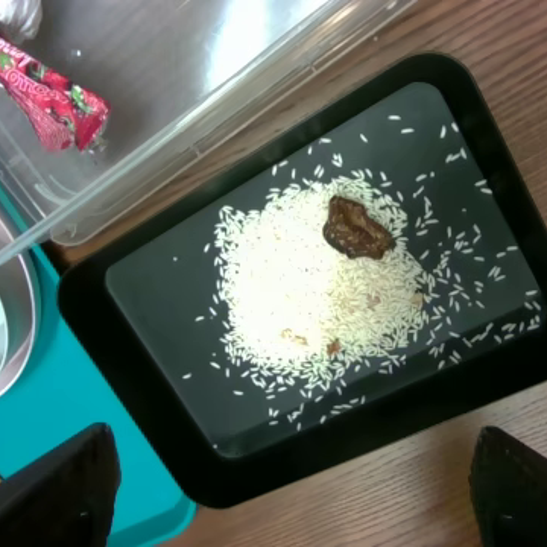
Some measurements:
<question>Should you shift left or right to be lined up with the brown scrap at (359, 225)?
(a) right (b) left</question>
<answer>(a)</answer>
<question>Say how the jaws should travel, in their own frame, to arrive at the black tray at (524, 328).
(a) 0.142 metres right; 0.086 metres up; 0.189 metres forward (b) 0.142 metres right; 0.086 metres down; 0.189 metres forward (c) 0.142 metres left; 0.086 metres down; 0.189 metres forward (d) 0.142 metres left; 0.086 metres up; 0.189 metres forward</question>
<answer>(b)</answer>
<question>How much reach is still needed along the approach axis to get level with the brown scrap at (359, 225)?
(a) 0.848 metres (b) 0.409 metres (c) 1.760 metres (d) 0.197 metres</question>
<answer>(d)</answer>
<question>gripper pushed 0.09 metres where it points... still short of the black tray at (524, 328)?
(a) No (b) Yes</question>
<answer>(b)</answer>
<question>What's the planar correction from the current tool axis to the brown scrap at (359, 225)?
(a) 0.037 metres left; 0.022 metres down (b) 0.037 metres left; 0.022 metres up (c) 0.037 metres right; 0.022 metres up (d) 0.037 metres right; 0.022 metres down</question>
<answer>(d)</answer>
